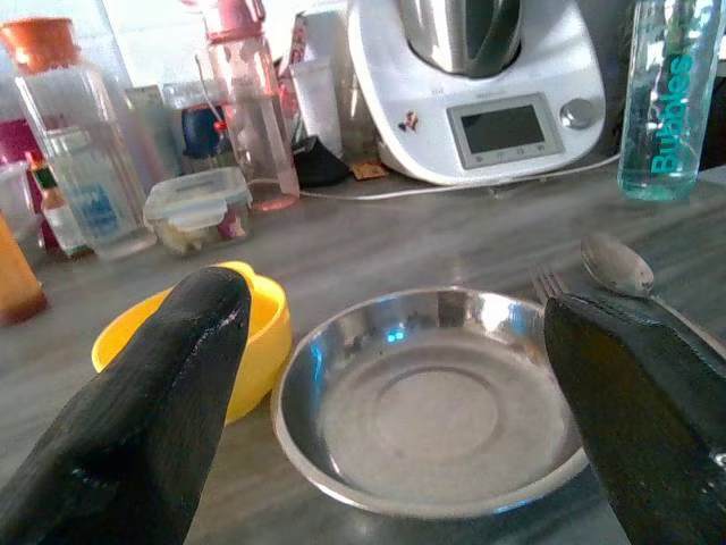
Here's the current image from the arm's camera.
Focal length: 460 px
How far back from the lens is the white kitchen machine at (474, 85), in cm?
about 57.0 cm
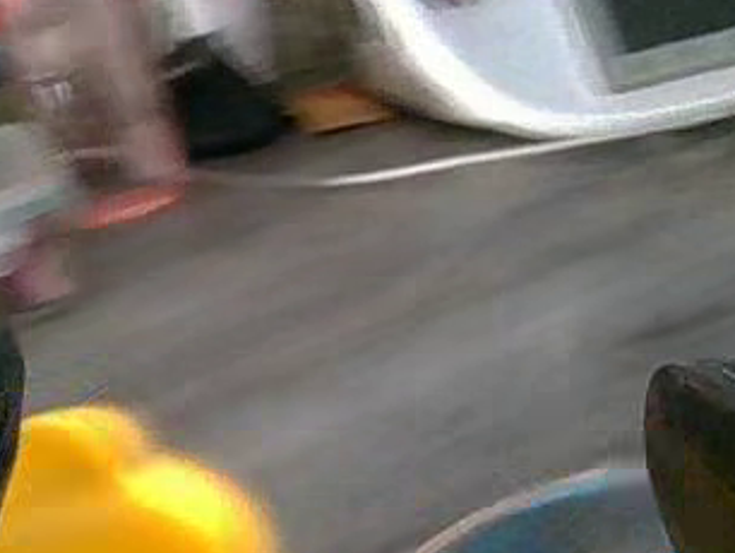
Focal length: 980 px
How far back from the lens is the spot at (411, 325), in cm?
about 36.4 cm
